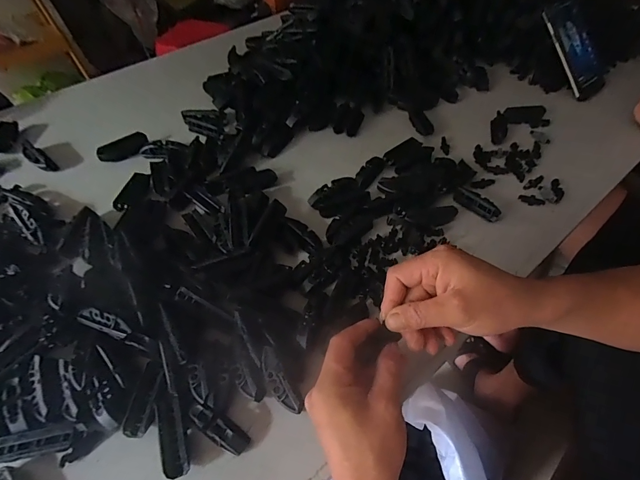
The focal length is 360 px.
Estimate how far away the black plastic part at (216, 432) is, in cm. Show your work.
Edges: (190, 405), (246, 450)
Physical size ≈ 6.6 cm
Size in pixels = √((246 − 190)² + (450 − 405)²) = 72 px
Depth = focal length × physical size ÷ size in pixels = 360 × 6.6 ÷ 72 = 33.0 cm
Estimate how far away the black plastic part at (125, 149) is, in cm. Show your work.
Edges: (98, 159), (148, 138)
Physical size ≈ 8.1 cm
Size in pixels = √((148 − 98)² + (159 − 138)²) = 54 px
Depth = focal length × physical size ÷ size in pixels = 360 × 8.1 ÷ 54 = 54.0 cm
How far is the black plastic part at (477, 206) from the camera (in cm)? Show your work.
Edges: (454, 190), (500, 218)
Physical size ≈ 7.3 cm
Size in pixels = √((500 − 454)² + (218 − 190)²) = 54 px
Depth = focal length × physical size ÷ size in pixels = 360 × 7.3 ÷ 54 = 48.7 cm
